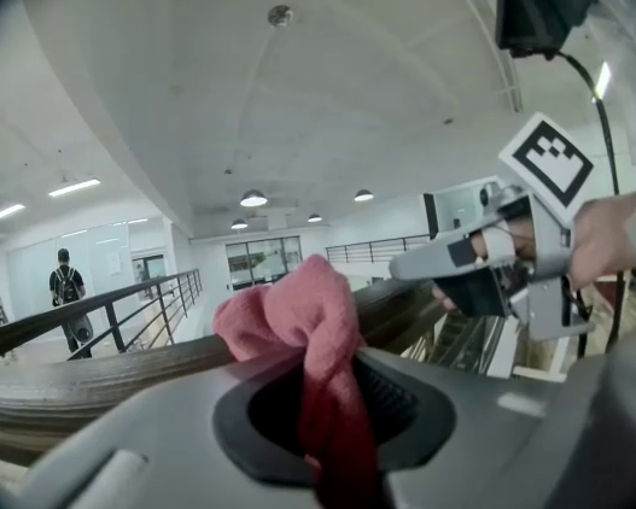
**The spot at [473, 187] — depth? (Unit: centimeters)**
430.4 centimeters, roughly.

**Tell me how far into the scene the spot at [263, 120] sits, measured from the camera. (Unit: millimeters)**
Close to 2917 millimeters.

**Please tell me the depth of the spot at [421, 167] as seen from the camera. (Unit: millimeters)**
Its depth is about 4196 millimeters.

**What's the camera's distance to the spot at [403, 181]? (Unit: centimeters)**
Maybe 479.4 centimeters.

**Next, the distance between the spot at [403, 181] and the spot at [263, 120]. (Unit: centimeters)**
Around 402.6 centimeters, point to point.

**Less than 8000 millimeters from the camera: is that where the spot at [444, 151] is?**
yes

